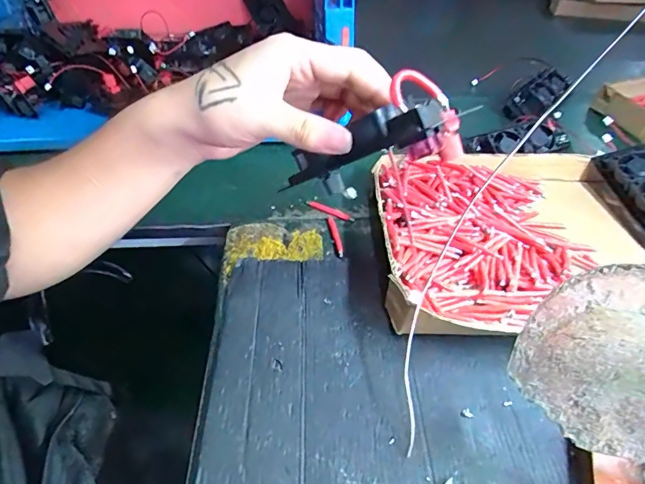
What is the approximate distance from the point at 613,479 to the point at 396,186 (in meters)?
0.281

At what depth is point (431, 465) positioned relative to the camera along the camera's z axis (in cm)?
27.8

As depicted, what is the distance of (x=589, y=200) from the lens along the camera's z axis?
0.478 m

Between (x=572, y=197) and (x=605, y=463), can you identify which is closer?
(x=605, y=463)

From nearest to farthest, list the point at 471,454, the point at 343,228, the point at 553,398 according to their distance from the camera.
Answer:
1. the point at 553,398
2. the point at 471,454
3. the point at 343,228

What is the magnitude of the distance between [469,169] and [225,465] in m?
0.358

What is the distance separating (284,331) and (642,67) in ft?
2.734

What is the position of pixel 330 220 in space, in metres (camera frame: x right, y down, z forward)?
(0.009, -0.022, 0.457)

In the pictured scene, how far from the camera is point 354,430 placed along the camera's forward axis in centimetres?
29.6

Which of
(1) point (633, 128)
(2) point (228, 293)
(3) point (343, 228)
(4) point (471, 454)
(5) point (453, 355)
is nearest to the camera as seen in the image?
(4) point (471, 454)

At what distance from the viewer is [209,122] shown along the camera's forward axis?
0.275 meters

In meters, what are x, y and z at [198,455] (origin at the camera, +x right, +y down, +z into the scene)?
(-0.080, 0.138, 0.285)

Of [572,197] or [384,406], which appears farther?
[572,197]

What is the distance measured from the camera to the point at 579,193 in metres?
0.490

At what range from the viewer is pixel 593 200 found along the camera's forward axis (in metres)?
0.476

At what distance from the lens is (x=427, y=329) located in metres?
0.328

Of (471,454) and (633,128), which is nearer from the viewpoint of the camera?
(471,454)

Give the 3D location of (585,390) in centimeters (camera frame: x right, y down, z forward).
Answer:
(14.7, 8.3, 24.8)

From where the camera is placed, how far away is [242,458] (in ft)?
0.926

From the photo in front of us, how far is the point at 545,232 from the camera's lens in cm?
42.8

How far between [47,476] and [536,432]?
0.349 meters

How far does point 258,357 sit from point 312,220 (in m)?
0.171

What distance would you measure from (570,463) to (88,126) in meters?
0.677
